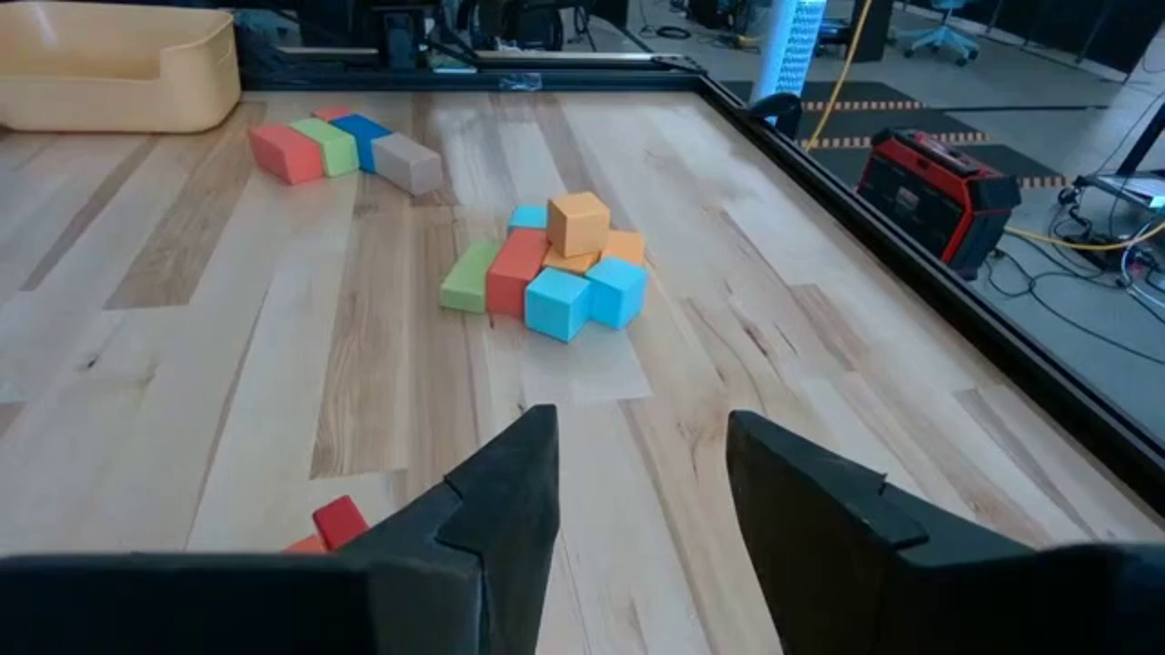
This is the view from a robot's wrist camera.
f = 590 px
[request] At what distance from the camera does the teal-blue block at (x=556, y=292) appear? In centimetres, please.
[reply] I'd estimate 34.6 cm.
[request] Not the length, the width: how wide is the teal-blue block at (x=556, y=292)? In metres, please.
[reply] 0.038 m, roughly.
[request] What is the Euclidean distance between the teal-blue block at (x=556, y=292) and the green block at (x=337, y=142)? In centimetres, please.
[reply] The distance is about 28.0 cm.
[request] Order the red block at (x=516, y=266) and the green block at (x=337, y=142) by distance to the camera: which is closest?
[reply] The red block, it seems.
